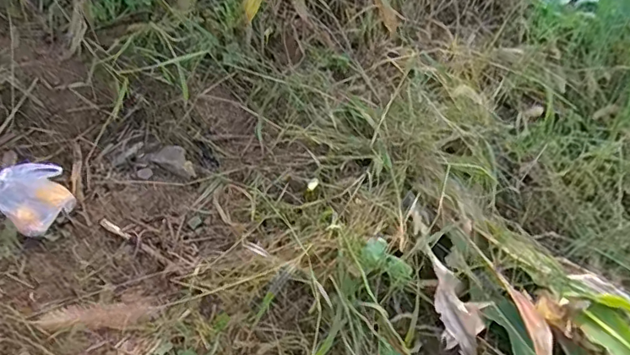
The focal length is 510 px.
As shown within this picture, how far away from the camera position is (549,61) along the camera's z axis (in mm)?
1901

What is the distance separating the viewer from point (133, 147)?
1.530m

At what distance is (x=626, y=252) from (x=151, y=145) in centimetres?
150.2

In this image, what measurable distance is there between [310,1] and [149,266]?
1324 mm

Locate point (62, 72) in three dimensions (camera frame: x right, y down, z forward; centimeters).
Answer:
(-78.4, -32.7, 150.6)

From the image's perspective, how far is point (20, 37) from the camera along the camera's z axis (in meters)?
1.479

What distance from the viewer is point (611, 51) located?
2.029m

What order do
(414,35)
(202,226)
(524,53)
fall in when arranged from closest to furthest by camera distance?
(202,226)
(524,53)
(414,35)

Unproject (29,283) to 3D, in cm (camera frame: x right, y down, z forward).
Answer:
(-68.1, 25.3, 116.7)

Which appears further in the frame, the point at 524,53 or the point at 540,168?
the point at 524,53

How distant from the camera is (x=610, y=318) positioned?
1.284 metres

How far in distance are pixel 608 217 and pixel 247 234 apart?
1128 mm

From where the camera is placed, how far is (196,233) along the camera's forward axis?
1.408 meters

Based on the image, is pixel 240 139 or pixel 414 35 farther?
pixel 414 35

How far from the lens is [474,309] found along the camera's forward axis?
1363 millimetres

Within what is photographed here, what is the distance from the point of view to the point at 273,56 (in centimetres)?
203.6

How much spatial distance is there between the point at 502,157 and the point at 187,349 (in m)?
1.136

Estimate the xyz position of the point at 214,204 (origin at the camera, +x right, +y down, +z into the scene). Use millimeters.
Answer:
(-299, 80, 1475)

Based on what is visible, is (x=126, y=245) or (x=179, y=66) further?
(x=179, y=66)

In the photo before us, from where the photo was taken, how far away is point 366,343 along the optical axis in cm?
126.9

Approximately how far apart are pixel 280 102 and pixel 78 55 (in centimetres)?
67.7

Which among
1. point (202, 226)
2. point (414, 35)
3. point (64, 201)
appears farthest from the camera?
point (414, 35)

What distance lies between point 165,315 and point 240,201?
414 mm
